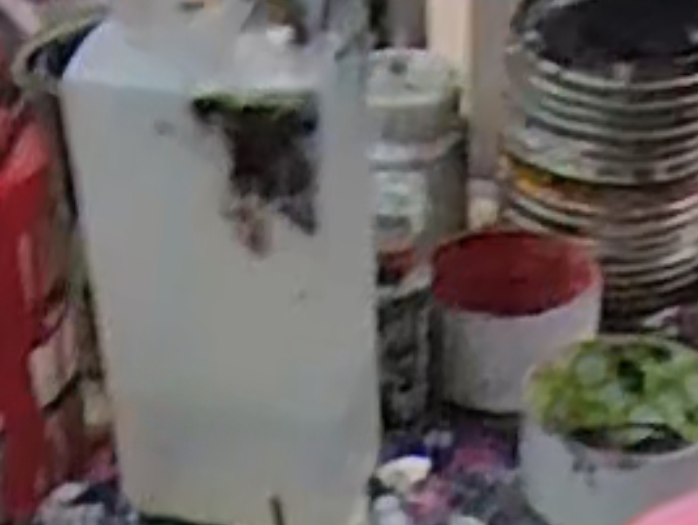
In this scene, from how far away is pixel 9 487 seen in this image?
0.601m

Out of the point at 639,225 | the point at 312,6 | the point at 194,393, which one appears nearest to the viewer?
the point at 312,6

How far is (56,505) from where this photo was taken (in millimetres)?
632

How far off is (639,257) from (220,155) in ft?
0.864

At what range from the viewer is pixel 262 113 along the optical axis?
50.3 centimetres

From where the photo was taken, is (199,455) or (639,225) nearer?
(199,455)

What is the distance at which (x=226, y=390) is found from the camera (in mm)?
565

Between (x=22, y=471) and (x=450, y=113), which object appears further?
(x=450, y=113)

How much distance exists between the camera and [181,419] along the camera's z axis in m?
0.578

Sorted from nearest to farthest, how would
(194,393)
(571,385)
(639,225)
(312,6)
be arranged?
(312,6) → (194,393) → (571,385) → (639,225)

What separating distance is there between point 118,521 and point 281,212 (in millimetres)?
171

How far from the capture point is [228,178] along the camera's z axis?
20.42 inches

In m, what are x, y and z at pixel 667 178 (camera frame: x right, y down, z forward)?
(0.144, -0.037, 0.687)

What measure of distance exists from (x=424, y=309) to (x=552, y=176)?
0.366 feet

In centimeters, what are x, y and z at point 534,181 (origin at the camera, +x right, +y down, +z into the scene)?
(8.6, -3.7, 70.3)

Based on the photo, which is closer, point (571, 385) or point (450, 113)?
point (571, 385)

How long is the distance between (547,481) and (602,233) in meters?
0.153

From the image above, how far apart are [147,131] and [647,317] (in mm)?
302

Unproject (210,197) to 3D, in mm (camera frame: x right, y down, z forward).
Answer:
(-47, -22, 513)

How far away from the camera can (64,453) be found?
634mm

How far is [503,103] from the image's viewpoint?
2.267 feet

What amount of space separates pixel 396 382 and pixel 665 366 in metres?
0.112

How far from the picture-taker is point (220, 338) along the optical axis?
549mm
